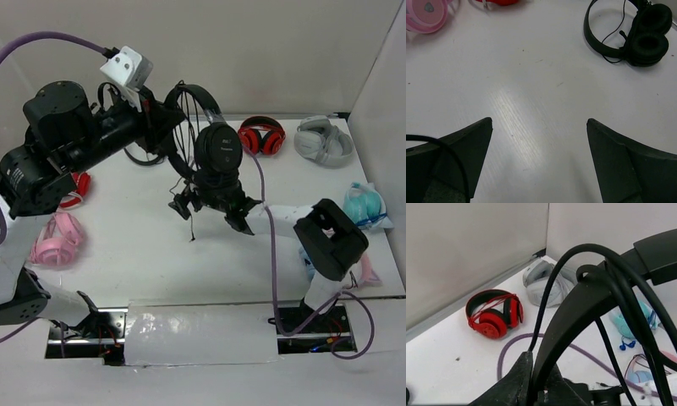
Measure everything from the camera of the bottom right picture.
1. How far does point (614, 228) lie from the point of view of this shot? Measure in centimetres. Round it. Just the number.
83
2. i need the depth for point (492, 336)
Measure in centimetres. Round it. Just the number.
76
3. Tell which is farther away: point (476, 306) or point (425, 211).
point (476, 306)
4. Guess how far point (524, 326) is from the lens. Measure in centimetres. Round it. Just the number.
84
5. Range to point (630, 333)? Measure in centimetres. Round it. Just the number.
80
